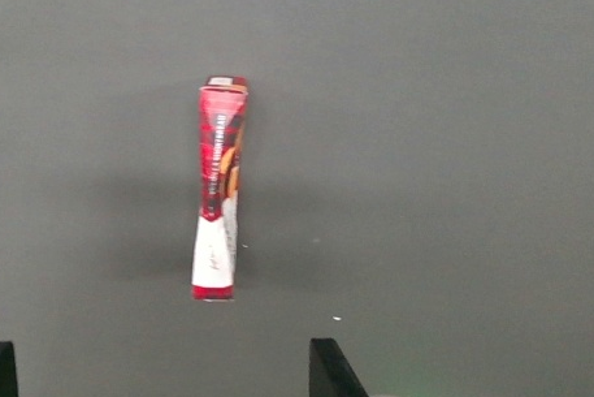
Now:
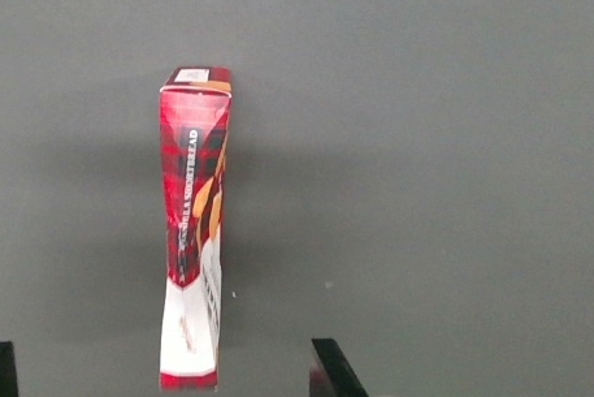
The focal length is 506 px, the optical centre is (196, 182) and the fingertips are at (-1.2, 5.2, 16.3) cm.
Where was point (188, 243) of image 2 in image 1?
[216, 190]
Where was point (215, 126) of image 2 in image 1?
[236, 113]
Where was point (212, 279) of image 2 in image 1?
[230, 226]
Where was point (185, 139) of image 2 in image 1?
[215, 121]
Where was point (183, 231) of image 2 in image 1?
[213, 181]
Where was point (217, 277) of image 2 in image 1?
[234, 228]
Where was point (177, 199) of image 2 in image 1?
[209, 160]
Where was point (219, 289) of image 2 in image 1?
[235, 236]
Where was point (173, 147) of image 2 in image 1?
[207, 126]
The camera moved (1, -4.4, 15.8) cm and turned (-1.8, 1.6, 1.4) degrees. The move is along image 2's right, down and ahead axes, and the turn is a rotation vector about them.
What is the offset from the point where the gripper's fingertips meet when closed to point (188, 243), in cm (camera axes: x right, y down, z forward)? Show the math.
In image 1: (216, 190)
Lens distortion: small
Without the rotation = (216, 190) rotated by (1.8, -1.6, -1.4) degrees = (202, 174)
Disparity in y = 174 − 243 = -69 px
Pixels from centre = 174 − 182 = -8 px
Depth = (focal length × move down − pixels from centre × move ahead) ÷ disparity = (506 × (-4.4) − (-8) × 15.8) ÷ (-69) = (-2226.4 − (-126.4)) ÷ (-69) = -2100 ÷ (-69) = 30.4 cm
Right of the camera = (x − centre x) × depth ÷ focal length = (188 − 196) × 30.4 ÷ 506 = -0.5 cm
Down from the camera = (y − centre y) × depth ÷ focal length = (243 − 182) × 30.4 ÷ 506 = 3.7 cm
Offset = (right, down, depth) − fingertips = (-0.5, 3.7, 30.4) − (-1.2, 5.2, 16.3) = (0.7, -1.5, 14.1) cm
Between the fingers? no
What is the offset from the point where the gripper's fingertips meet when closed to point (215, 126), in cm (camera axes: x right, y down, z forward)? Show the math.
In image 1: (236, 113)
Lens distortion: small
Without the rotation = (236, 113) rotated by (1.8, -1.6, -1.4) degrees = (220, 96)
Disparity in y = 96 − 126 = -30 px
Pixels from centre = 96 − 182 = -86 px
Depth = (focal length × move down − pixels from centre × move ahead) ÷ disparity = (506 × (-4.4) − (-86) × 15.8) ÷ (-30) = (-2226.4 − (-1358.8)) ÷ (-30) = -867.6 ÷ (-30) = 28.9 cm
Right of the camera = (x − centre x) × depth ÷ focal length = (215 − 196) × 28.9 ÷ 506 = 1.1 cm
Down from the camera = (y − centre y) × depth ÷ focal length = (126 − 182) × 28.9 ÷ 506 = -3.2 cm
Offset = (right, down, depth) − fingertips = (1.1, -3.2, 28.9) − (-1.2, 5.2, 16.3) = (2.3, -8.4, 12.6) cm
Between the fingers? no
